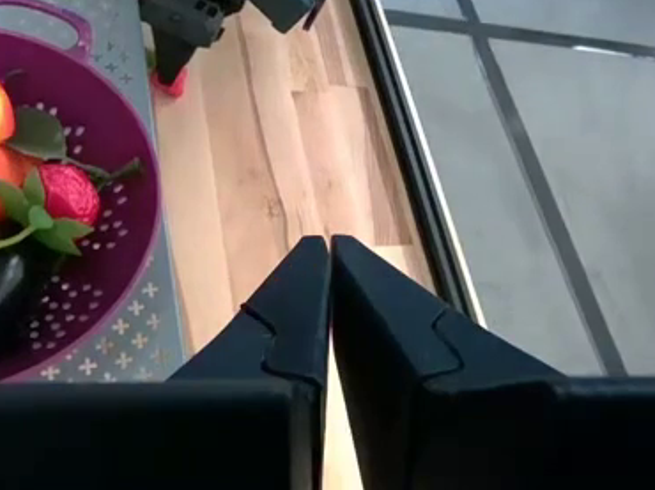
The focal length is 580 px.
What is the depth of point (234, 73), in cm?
54.2
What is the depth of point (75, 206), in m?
0.215
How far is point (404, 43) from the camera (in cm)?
203.6
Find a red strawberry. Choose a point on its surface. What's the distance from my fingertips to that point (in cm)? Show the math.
Where the fingertips would meet: pixel (342, 265), depth ≈ 10.9 cm
Red strawberry: pixel (69, 190), depth ≈ 21.6 cm
Forward = object depth − fingertip depth = 21.6 − 10.9 = 10.7 cm
Right of the fingertips ≈ -9.2 cm
Down from the fingertips ≈ -1.0 cm
Total distance = √(forward² + right² + down²) = √(10.7² + (-9.2)² + (-1.0)²) = 14.1 cm
